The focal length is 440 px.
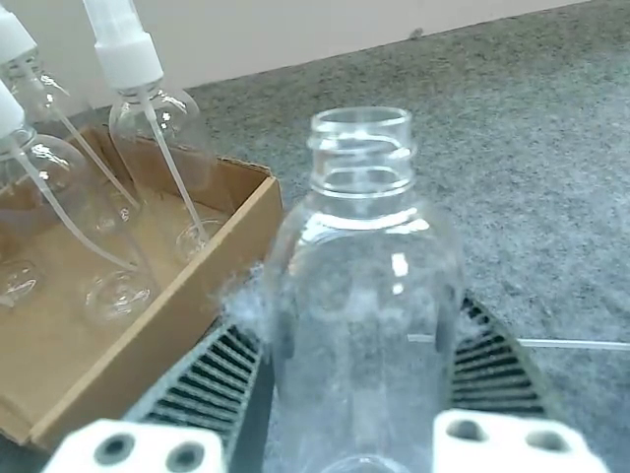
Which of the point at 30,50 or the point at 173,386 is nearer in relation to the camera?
the point at 173,386

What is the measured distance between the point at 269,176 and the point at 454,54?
0.25 meters

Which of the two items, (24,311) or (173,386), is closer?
(173,386)

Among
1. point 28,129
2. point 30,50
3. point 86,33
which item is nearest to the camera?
point 28,129

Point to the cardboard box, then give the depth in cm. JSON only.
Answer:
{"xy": [166, 328], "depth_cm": 18.7}

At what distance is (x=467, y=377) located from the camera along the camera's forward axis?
97 mm

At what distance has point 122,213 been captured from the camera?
0.29m

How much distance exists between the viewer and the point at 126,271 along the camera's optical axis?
251 millimetres

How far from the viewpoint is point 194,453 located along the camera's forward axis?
77 millimetres

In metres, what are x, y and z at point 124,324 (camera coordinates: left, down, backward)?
(0.096, 0.044, -0.226)

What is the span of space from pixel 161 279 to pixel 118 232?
0.179 feet

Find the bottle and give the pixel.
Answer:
(360, 285)

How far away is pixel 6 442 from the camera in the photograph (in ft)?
0.62

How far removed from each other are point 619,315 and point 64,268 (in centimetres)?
28.9

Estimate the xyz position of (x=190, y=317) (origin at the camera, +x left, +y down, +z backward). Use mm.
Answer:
(56, 36, -200)

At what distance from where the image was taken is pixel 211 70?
40.1cm

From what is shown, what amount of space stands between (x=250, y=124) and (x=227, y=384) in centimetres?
27.7

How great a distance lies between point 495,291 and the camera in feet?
0.71

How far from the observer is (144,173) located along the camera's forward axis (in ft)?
0.68
